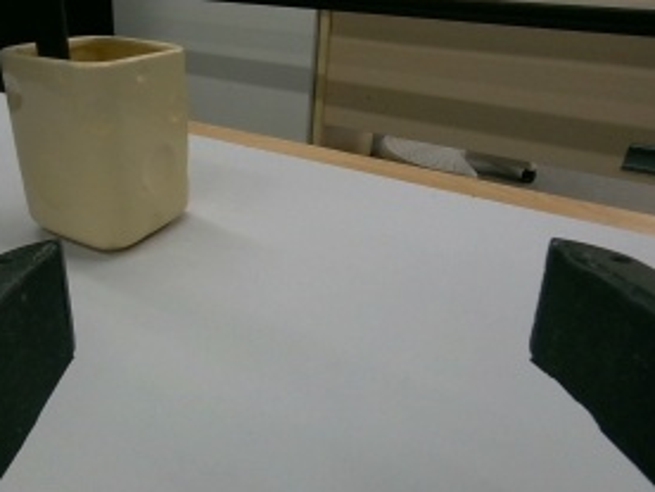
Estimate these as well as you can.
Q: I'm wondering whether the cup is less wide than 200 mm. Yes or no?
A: Yes
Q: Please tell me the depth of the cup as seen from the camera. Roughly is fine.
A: About 266 mm from the camera.
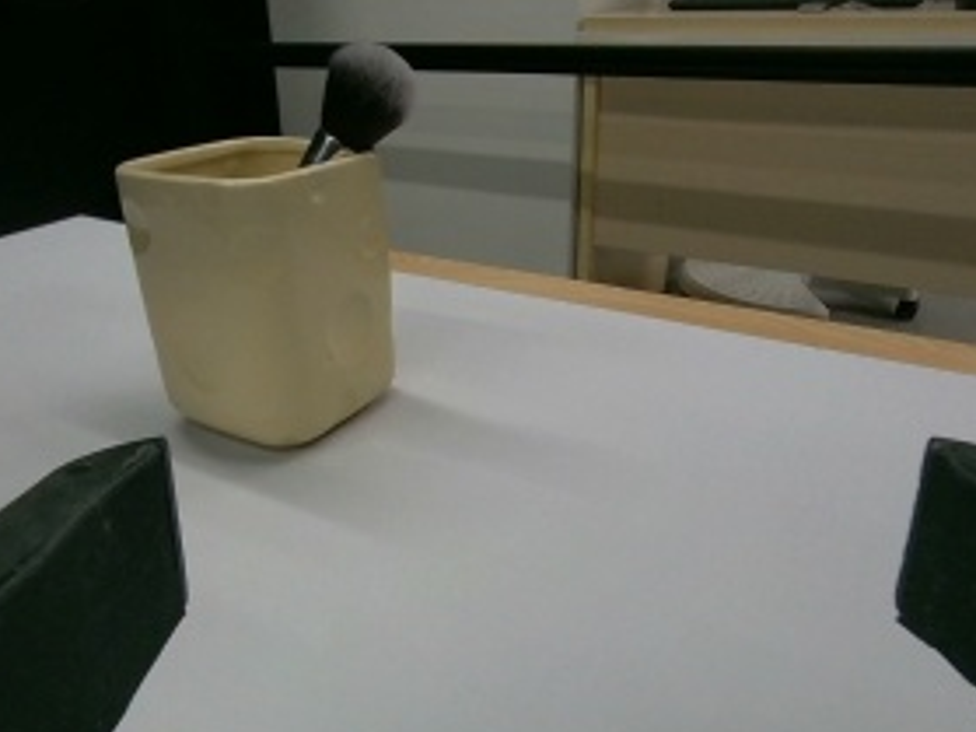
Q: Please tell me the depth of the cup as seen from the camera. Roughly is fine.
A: About 270 mm from the camera.
